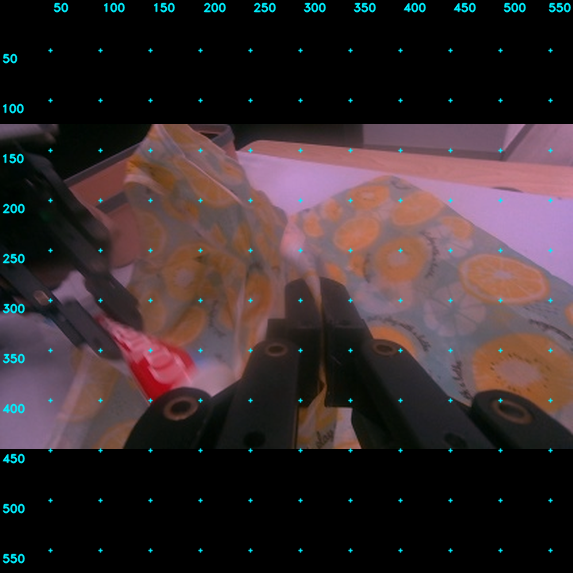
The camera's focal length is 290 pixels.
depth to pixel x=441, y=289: 8.9 inches
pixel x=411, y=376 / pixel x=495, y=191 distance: 12.7 inches
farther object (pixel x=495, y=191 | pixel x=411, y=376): Pixel x=495, y=191
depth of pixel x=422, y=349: 8.0 inches
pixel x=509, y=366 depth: 7.0 inches
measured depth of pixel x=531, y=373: 6.8 inches
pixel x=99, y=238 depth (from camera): 7.0 inches
